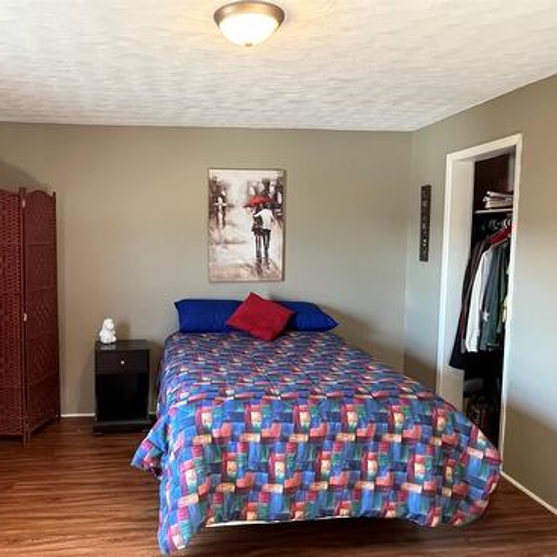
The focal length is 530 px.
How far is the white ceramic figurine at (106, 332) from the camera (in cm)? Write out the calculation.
Edges: (107, 318), (108, 344)
True span ≈ 19.9 cm
Span in the image = √((108 − 107)² + (344 − 318)²) = 26 px
Distance from the camera = focal length × true span / span in the image = 530 × 19.9 / 26 = 405.7 cm
